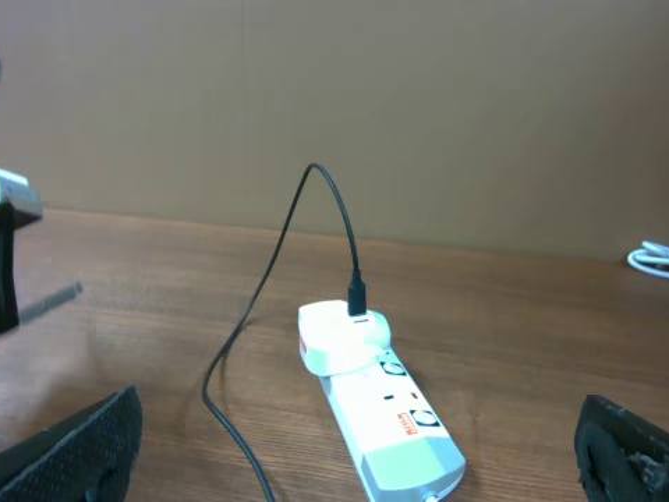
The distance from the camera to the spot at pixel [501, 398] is 36.4 cm.
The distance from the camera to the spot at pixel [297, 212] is 65.5 cm.
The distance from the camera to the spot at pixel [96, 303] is 47.5 cm.
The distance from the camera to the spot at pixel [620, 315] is 48.1 cm.
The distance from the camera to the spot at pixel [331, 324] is 35.3 cm.
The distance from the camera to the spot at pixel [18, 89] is 64.2 cm.
